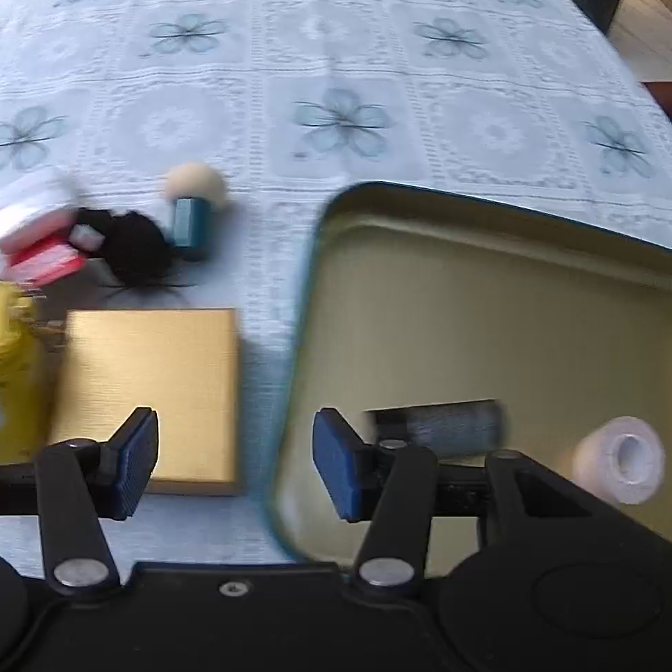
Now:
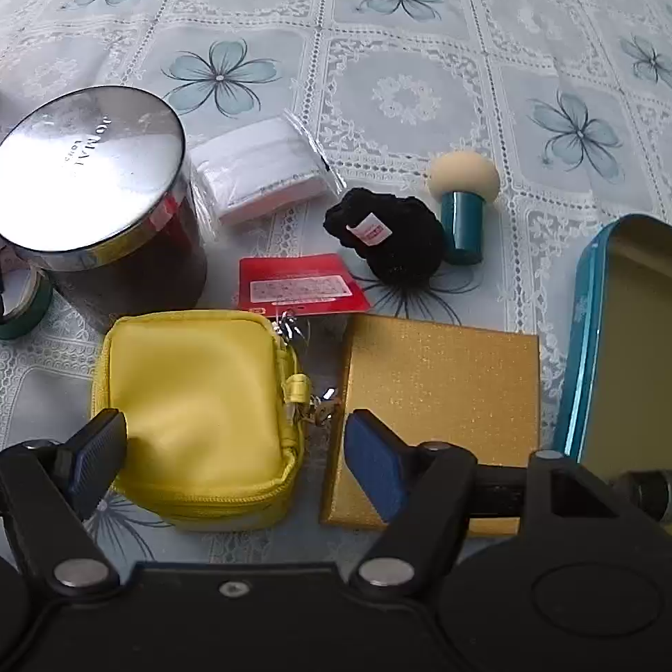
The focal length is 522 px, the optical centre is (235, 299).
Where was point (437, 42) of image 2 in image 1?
[210, 70]
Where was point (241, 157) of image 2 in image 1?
[12, 200]
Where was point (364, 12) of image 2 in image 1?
[149, 56]
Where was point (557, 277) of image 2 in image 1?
[298, 256]
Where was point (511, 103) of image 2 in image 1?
[273, 109]
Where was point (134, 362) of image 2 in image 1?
out of view
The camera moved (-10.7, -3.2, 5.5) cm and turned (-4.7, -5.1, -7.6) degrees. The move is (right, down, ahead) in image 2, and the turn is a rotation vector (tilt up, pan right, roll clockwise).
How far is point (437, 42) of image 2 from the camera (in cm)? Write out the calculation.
Same point in image 1: (210, 70)
Lens distortion: too large to triangulate
Depth by eye ≈ 33.1 cm
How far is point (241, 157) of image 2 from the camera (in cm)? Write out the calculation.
Same point in image 1: (12, 200)
Lens distortion: too large to triangulate
Depth by eye ≈ 26.0 cm
